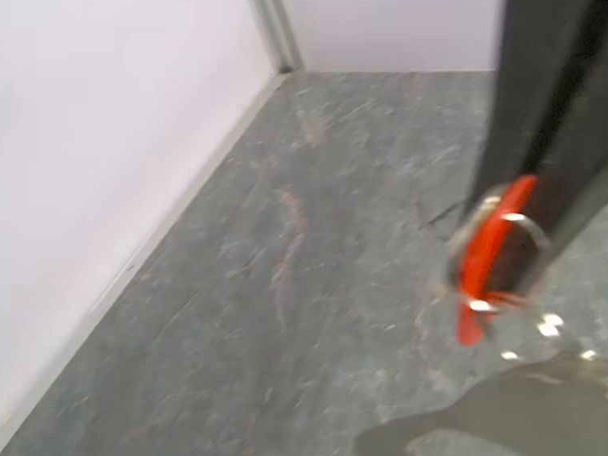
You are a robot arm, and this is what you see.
> Not the pixel distance, the real one: how far is the spot at (x=125, y=99) from the spot at (x=131, y=412)?
a) 30.1 cm b) 62.7 cm
a
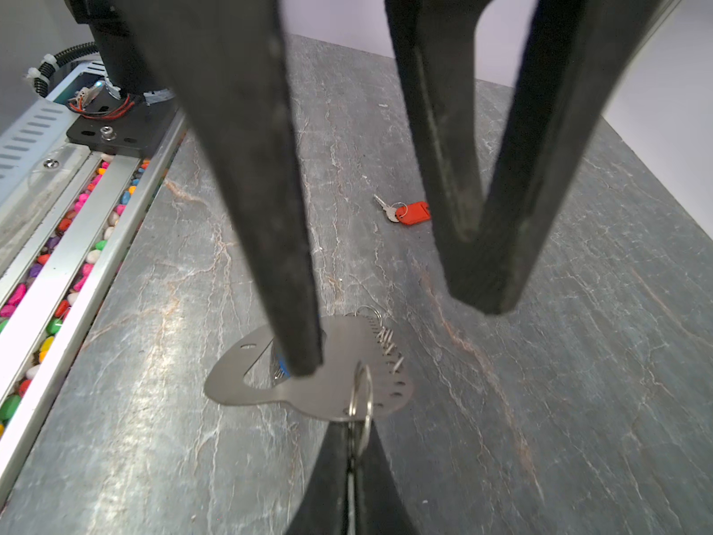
> Not the pixel distance, the real one: how far is the spot at (x=207, y=516) from the spot at (x=431, y=148)?
a) 162.4 cm b) 39.7 cm c) 19.6 cm d) 80.3 cm
c
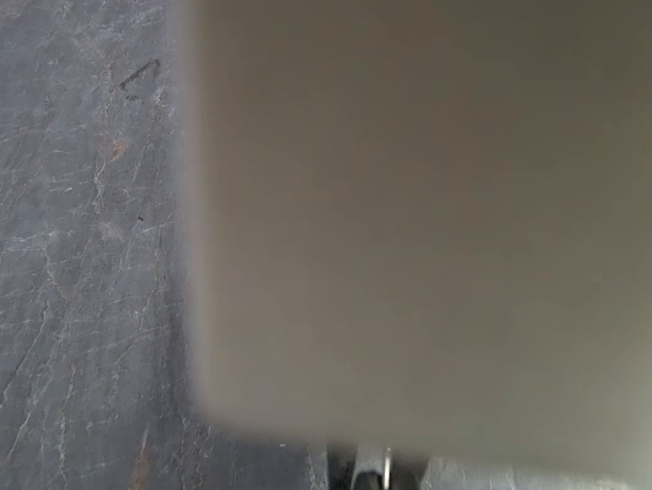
> Not the pixel distance, the real one: how far is the spot at (x=55, y=109) from the spot at (x=110, y=56)?
a) 14.9 cm b) 6.9 cm
b
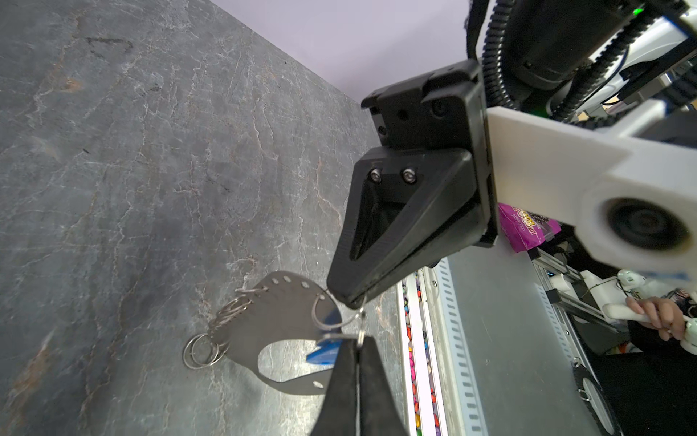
> Not the pixel distance, the real one: how far is the spot at (x=495, y=167) from the spot at (x=70, y=112)?
a) 17.3 cm b) 35.1 cm
b
